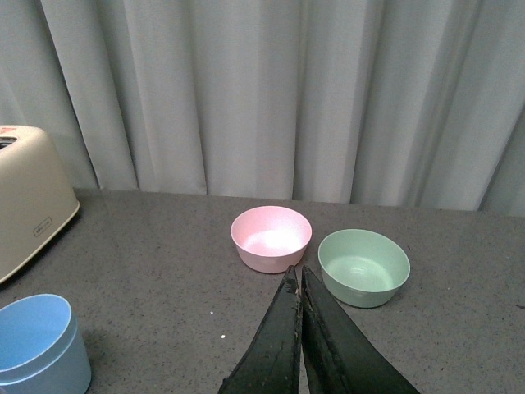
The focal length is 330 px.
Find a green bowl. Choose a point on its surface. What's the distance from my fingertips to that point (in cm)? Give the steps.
Where the fingertips would meet: at (288, 274), depth ~ 10.0 cm
Green bowl: at (365, 267), depth ~ 47.7 cm
Forward = object depth - fingertip depth = 47.7 - 10.0 = 37.7 cm
Right of the fingertips ~ 14.2 cm
Down from the fingertips ~ 7.4 cm
Straight-line distance = sqrt(forward**2 + right**2 + down**2) = sqrt(37.7**2 + 14.2**2 + 7.4**2) = 41.0 cm
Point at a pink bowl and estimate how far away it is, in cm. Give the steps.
Location: (271, 235)
Edge pixels: (233, 239), (309, 239)
Apparent size = 309 - 233 = 76 px
True size ~ 11.4 cm
Distance from the camera = focal length * true size / apparent size = 330 * 11.4 / 76 = 49.5 cm
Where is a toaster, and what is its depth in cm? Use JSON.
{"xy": [38, 201], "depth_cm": 48.8}
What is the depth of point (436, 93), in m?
0.532
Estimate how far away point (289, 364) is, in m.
0.063
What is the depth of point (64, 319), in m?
0.318
